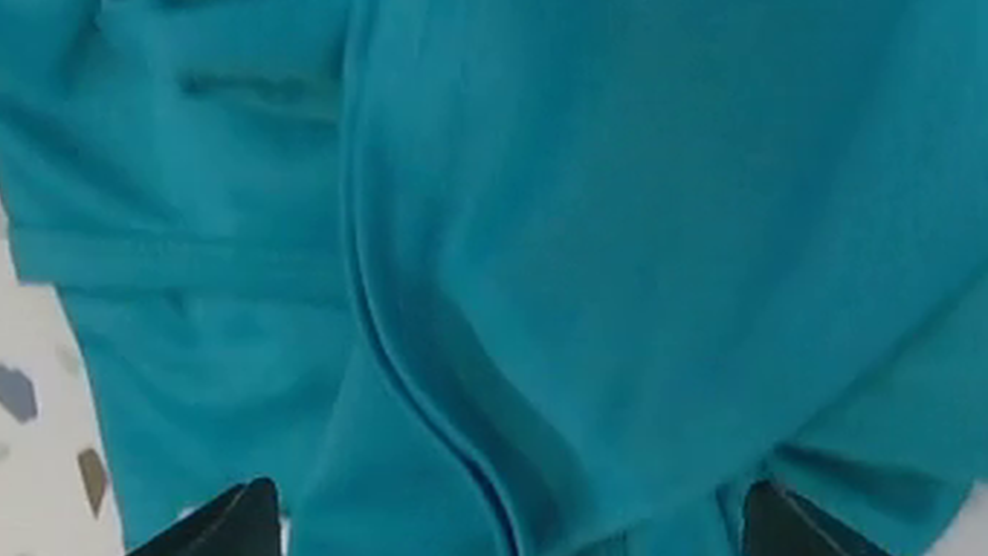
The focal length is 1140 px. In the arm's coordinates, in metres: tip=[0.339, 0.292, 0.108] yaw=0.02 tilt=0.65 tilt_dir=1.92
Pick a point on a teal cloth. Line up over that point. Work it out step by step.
Teal cloth: at (525, 137)
Spot straight below the gripper: (596, 382)
Error right in the picture ≈ -0.011 m
Error up in the picture ≈ 0.044 m
Picture right, in the arm's axes = (cos(yaw), sin(yaw)) = (cos(0.02), sin(0.02)) = (1.000, 0.020)
Picture up, in the arm's axes = (-sin(yaw), cos(yaw)) = (-0.020, 1.000)
Move = error right × picture right + error up × picture up = -0.011 × (1.000, 0.020) + 0.044 × (-0.020, 1.000) = (-0.012, 0.044) m
Goal = tip + move = (0.339, 0.292) + (-0.012, 0.044) = (0.327, 0.336) m
Length of the move = √((-0.012)² + 0.044²) = 0.046 m
Lined up before moving (within 0.02 m)? 0.046 ≥ 0.02, so no
